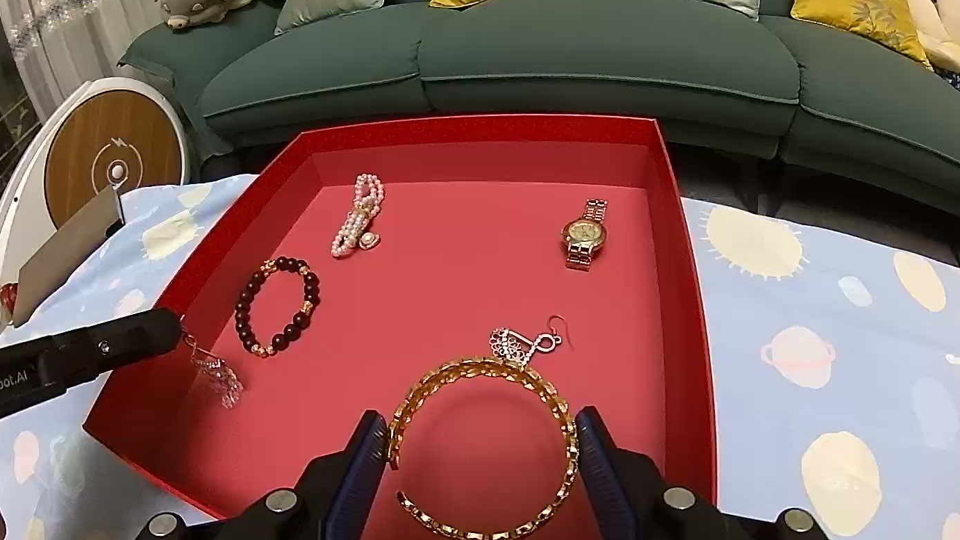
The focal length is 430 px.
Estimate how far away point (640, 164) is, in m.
0.23
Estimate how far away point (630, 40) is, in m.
0.58
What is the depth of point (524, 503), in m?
0.14
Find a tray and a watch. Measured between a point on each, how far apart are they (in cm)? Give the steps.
Tray: at (467, 259), depth ≈ 22.8 cm
Watch: at (586, 234), depth ≈ 20.8 cm
Gap in the image plane ≈ 6.1 cm
Depth gap = 22.8 − 20.8 = 2.0 cm
Distance = √(gap in the image plane² + depth gap²) = √(6.1² + 2.0²) = 6.4 cm
